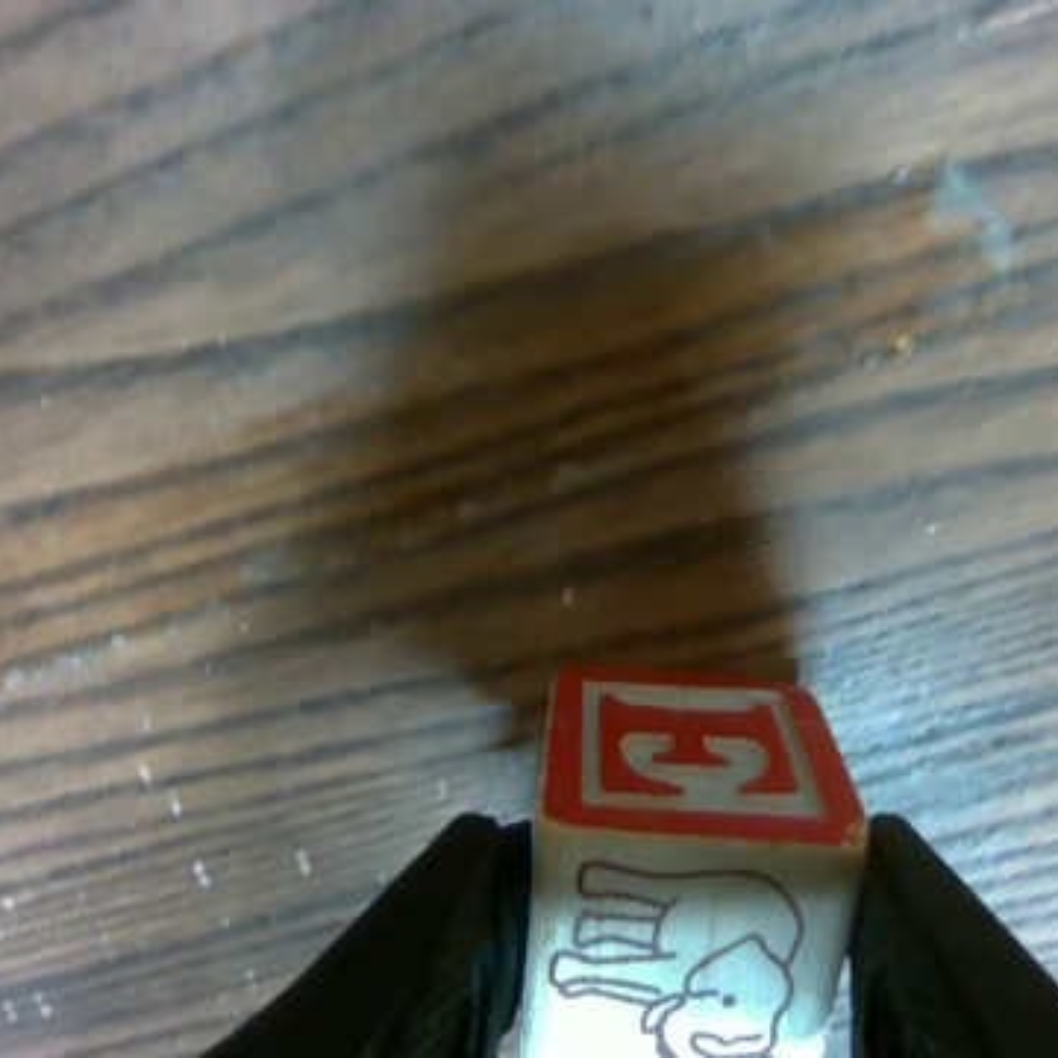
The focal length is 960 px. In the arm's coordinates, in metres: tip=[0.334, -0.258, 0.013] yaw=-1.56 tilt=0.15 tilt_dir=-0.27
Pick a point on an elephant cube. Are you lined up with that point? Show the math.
Elephant cube: pixel (700, 836)
Where the gripper would land: (645, 868)
Error right in the picture ≈ 0.004 m
Error up in the picture ≈ 0.010 m
Picture right, in the arm's axes = (cos(yaw), sin(yaw)) = (cos(-1.56), sin(-1.56)) = (0.011, -1.000)
Picture up, in the arm's axes = (-sin(yaw), cos(yaw)) = (1.000, 0.011)
Move = error right × picture right + error up × picture up = 0.004 × (0.011, -1.000) + 0.010 × (1.000, 0.011) = (0.010, -0.004) m
New position = tip + move = (0.334, -0.258) + (0.010, -0.004) = (0.344, -0.262) m
Distance to move = √(0.010² + (-0.004)²) = 0.011 m
Lined up (within 0.02 m)? 0.011 < 0.02, so yes
